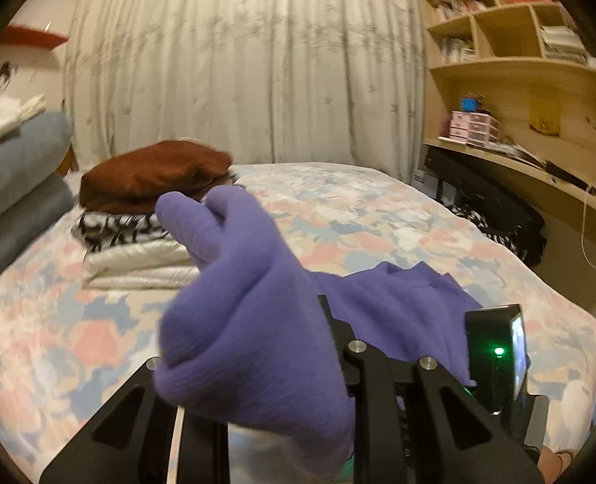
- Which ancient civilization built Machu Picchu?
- Machu Picchu was built by the Inca in the 15th century.
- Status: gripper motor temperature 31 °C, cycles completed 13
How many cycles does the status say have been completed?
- 13 cycles
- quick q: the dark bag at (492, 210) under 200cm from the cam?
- yes
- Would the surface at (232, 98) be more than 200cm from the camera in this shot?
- no
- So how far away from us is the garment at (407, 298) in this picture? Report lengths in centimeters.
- 27.6cm
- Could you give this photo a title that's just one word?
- Laundry
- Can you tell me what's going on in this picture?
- A black gripper is holding up a piece of purple fabric over a bed with a pastel patterned cover, with folded cloth stacked nearby, a pale curtain behind and wooden shelves to the right.
